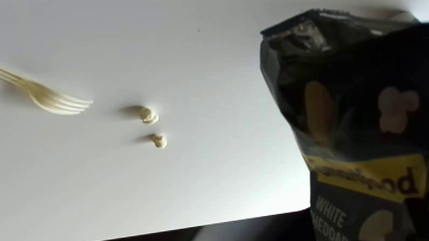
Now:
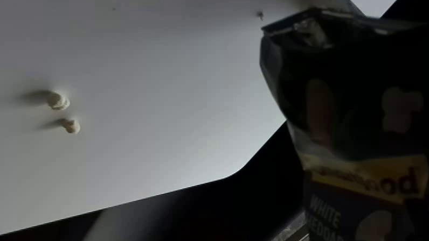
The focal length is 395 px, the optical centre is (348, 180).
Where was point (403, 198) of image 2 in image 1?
moved
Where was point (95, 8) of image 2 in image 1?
[184, 29]
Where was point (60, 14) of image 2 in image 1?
[154, 34]
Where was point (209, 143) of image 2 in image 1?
[283, 173]
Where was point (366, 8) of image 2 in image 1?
out of view
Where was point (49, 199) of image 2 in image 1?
[137, 212]
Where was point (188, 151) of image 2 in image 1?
[263, 178]
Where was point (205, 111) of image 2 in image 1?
[280, 138]
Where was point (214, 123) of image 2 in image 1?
[288, 152]
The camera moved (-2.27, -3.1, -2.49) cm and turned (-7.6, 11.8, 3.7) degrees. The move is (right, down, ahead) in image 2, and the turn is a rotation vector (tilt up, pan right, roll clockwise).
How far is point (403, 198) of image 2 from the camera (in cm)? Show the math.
Match in image 1: it moved, so can't triangulate
Estimated depth ≈ 14.5 cm
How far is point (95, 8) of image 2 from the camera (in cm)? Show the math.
Match in image 1: (184, 29)
Lens distortion: small
Without the rotation = (184, 29) rotated by (7.6, -11.8, -3.7) degrees = (49, -43)
Parallax in y = -43 - 8 = -51 px
Pixels from centre = -43 - 180 = -223 px
Depth = (focal length * move down - pixels from centre * move ahead) / parallax = (395 * (-3.1) - (-223) * (-2.49)) / (-51) = (-1224.5 - 555.27) / (-51) = -1779.77 / (-51) = 34.9 cm
